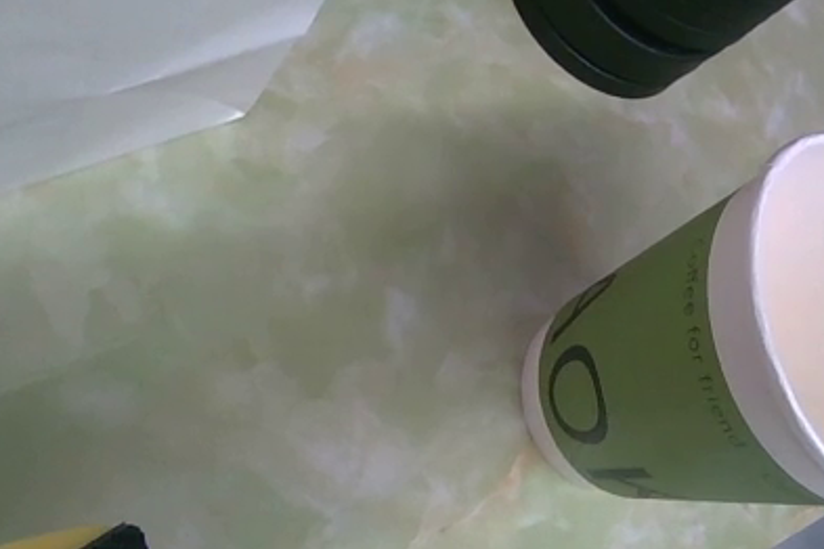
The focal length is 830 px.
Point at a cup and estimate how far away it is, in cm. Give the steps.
Position in the image: (697, 336)
Opposite edges: (757, 501), (786, 146)
Size in pixels = sqrt((786 - 757)^2 + (501 - 146)^2) = 356 px
True size ≈ 8.0 cm
Depth = focal length * true size / size in pixels = 830 * 8.0 / 356 = 18.7 cm
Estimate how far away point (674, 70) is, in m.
0.30
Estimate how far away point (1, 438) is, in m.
0.18
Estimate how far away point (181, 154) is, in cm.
21.9
